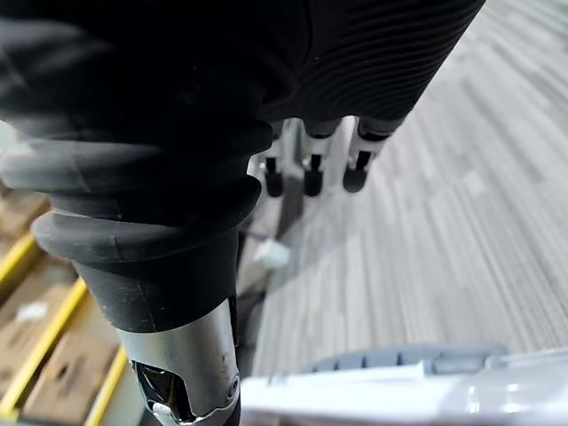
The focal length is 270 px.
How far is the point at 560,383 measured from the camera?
8.1 cm

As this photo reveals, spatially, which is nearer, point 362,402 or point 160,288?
point 160,288

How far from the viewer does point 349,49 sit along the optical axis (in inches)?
2.46

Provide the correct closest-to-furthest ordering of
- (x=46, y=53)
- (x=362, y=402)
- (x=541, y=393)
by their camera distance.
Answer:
(x=46, y=53), (x=541, y=393), (x=362, y=402)

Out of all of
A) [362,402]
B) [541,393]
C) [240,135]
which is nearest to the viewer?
[240,135]

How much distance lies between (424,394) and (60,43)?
0.16 meters

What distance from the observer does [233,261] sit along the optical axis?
0.256ft

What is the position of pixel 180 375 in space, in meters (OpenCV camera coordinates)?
(-0.029, 0.046, 0.081)

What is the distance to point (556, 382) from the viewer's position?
0.271ft

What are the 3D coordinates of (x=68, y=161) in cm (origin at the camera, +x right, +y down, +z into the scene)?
(-3.7, -1.1, 4.7)

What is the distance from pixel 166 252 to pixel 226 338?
1.65 inches

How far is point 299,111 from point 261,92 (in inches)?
1.05

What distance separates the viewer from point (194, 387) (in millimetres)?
84

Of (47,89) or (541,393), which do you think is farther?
(541,393)

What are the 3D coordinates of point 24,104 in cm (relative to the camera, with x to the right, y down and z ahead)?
(-4.2, -2.0, 4.4)

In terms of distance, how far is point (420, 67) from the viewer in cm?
7.2

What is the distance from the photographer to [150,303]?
0.220 ft

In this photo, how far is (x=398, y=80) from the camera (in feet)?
0.25

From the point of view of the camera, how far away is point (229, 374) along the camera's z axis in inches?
3.59

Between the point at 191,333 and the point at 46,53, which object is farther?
the point at 191,333

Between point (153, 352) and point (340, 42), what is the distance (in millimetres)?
93

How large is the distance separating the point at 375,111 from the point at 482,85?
3.472 ft

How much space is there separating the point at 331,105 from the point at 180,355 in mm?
86
